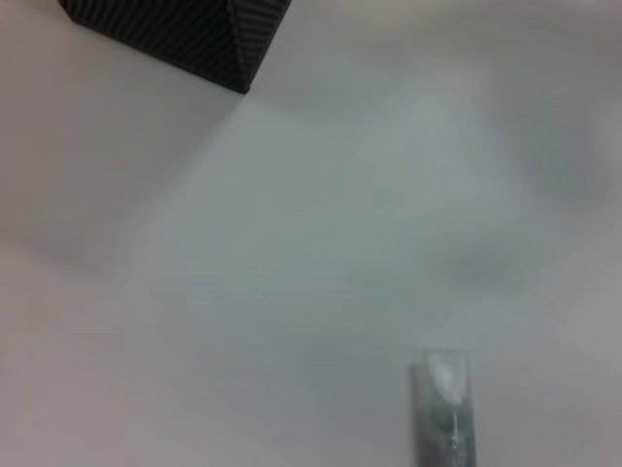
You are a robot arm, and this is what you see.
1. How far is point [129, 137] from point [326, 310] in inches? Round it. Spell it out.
four inches
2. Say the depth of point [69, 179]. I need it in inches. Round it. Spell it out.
eight inches
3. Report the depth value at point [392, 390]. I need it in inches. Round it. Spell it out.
eight inches
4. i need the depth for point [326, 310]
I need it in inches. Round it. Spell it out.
eight inches
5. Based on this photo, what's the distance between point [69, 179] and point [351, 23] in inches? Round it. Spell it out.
five inches
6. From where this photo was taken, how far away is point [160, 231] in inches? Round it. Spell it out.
eight inches
